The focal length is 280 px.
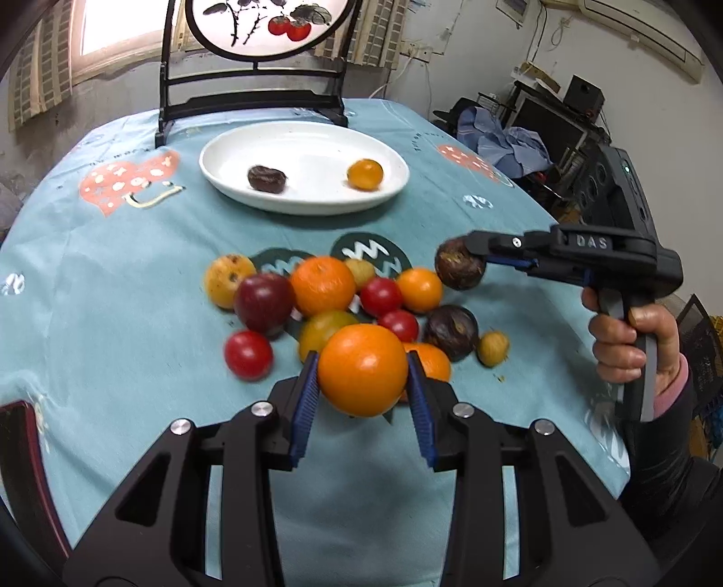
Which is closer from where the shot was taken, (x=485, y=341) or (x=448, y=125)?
(x=485, y=341)

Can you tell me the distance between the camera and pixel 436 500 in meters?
0.125

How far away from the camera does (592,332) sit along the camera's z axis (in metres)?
0.163

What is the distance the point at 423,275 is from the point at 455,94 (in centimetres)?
149.8

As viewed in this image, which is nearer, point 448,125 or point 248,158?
point 248,158

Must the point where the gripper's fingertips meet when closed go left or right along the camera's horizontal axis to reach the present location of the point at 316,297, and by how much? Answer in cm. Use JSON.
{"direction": "left", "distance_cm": 2.9}

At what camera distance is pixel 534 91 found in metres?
1.000

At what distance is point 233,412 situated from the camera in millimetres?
137

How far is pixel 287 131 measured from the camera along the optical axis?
0.372 m

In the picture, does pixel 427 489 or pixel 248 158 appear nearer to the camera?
pixel 427 489

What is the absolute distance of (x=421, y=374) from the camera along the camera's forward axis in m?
0.100

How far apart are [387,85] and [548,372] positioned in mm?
1314

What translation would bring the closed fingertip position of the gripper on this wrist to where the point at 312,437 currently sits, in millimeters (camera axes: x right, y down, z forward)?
(-28, 52, 10)

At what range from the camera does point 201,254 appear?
0.204m

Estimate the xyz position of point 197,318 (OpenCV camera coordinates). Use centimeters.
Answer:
(-11.5, 2.2, 16.9)

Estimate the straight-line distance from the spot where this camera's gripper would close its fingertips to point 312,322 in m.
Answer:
0.043

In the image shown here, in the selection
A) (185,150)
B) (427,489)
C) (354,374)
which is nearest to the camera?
(354,374)

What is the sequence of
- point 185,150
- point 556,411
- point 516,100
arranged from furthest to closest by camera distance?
1. point 516,100
2. point 185,150
3. point 556,411

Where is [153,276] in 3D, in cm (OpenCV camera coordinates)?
(-16.7, -0.8, 17.8)

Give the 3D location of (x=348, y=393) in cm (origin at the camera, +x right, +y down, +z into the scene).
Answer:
(-0.5, 3.9, 9.6)

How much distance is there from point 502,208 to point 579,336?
0.226m

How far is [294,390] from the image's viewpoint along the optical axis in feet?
0.294

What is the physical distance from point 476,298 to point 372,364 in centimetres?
18.3

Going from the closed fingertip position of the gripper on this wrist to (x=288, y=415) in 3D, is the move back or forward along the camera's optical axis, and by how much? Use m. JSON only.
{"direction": "back", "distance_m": 0.054}

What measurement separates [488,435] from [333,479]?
0.106m

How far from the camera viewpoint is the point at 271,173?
0.259 m

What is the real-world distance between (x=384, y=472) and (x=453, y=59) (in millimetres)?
1625
